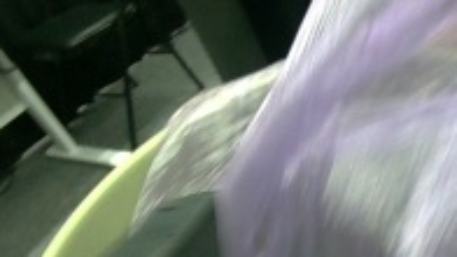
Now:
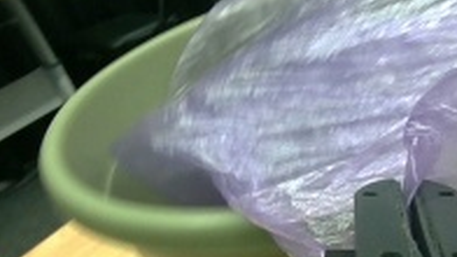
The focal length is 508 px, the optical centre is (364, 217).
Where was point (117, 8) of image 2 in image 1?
out of view
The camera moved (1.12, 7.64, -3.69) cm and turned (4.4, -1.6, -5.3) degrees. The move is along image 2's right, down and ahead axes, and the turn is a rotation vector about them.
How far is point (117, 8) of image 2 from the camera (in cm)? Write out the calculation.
Match in image 1: out of view, so can't triangulate
Estimated depth ≈ 216.3 cm
